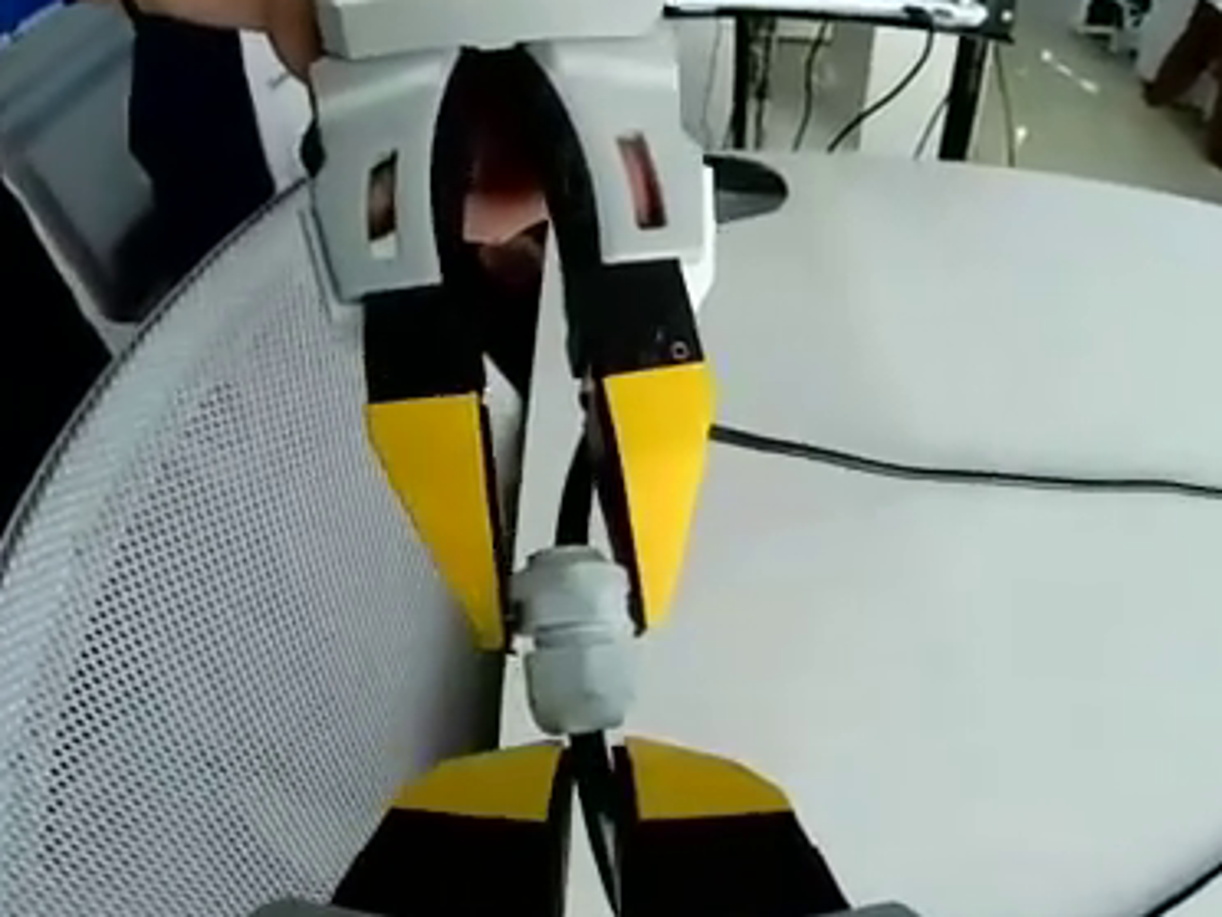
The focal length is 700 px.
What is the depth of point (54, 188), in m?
0.644
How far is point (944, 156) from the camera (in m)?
0.657
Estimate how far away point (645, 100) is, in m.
0.145
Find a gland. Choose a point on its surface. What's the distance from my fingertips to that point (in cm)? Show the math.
Where the fingertips would meet: at (592, 727), depth ≈ 12.5 cm
Gland: at (576, 635), depth ≈ 11.3 cm
Forward = object depth - fingertip depth = 11.3 - 12.5 = -1.2 cm
Right of the fingertips ≈ -0.3 cm
Down from the fingertips ≈ -2.4 cm
Distance = √(forward² + right² + down²) = √((-1.2)² + (-0.3)² + (-2.4)²) = 2.7 cm
